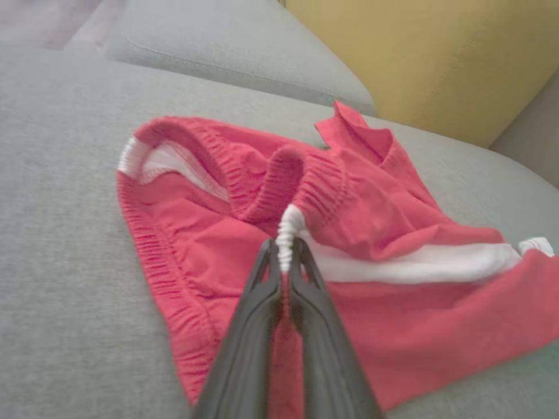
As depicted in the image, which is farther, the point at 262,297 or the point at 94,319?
the point at 94,319

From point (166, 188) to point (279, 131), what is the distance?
0.487ft

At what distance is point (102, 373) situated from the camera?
0.351 feet

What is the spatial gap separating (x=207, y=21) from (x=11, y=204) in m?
0.567

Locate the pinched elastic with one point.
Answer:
(286, 241)

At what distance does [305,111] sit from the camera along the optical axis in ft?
1.146

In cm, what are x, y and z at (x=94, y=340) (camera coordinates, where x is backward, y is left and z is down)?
(-11.4, 7.6, 5.4)

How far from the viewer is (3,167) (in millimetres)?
156

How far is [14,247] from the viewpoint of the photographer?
0.128m

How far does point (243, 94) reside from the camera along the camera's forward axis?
0.332 m

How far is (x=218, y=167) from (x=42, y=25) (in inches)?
62.78

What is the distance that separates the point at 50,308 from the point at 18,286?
1.8cm

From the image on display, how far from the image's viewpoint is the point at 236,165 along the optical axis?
0.506ft

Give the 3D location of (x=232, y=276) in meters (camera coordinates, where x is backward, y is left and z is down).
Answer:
(-0.141, 0.024, 0.034)

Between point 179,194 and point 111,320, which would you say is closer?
point 111,320

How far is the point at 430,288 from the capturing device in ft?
0.466

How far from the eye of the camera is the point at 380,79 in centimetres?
72.1

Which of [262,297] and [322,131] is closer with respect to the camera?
[262,297]
